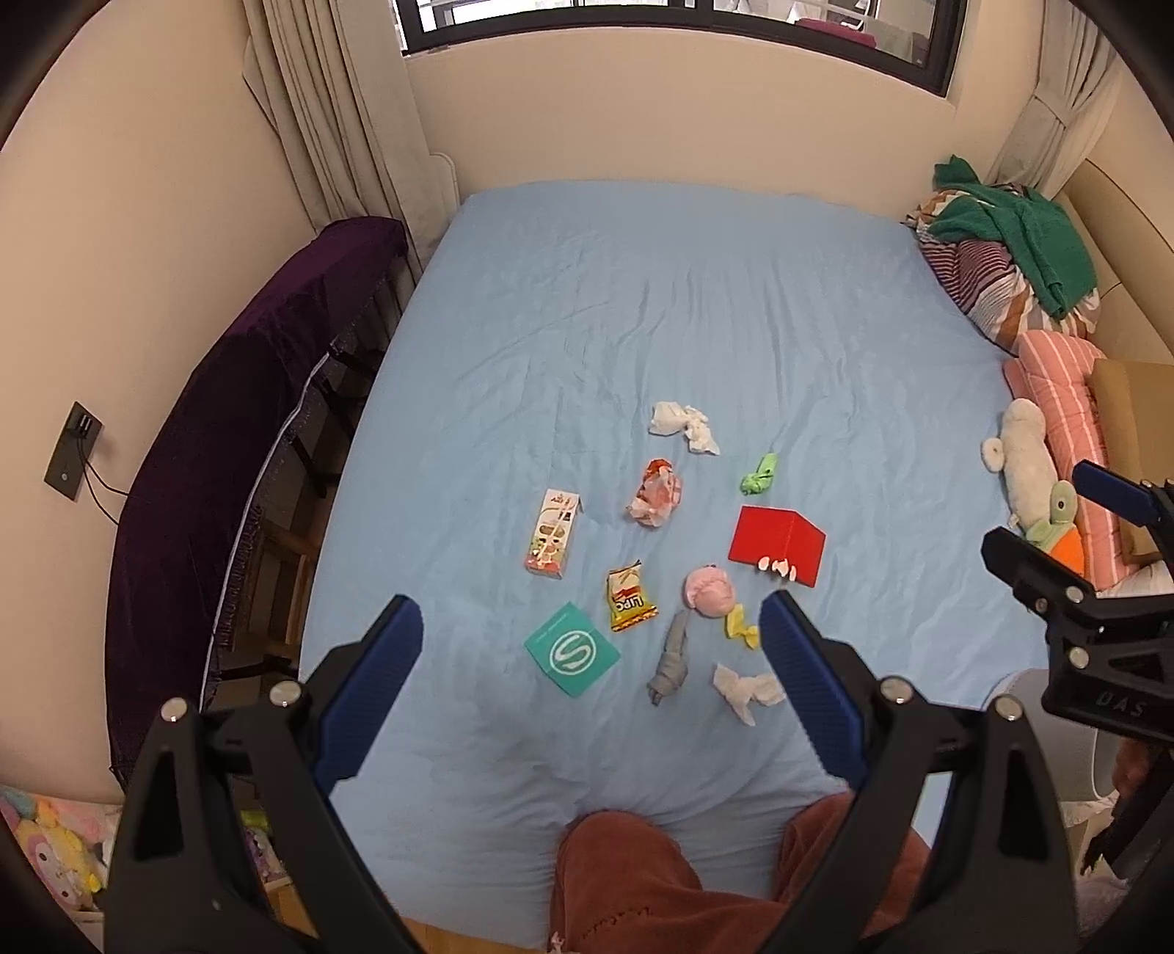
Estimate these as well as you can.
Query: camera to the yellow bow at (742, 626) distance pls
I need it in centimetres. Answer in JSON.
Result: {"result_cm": 56.6}
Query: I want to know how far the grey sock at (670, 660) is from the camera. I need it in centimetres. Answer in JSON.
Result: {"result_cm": 54.7}
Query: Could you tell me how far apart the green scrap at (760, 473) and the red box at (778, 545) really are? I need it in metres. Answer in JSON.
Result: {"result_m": 0.121}
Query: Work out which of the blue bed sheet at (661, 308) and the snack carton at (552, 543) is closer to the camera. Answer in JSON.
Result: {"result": "snack carton"}
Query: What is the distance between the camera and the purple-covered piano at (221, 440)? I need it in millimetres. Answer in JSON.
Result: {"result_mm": 618}
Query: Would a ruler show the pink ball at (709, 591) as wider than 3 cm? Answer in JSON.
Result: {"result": true}
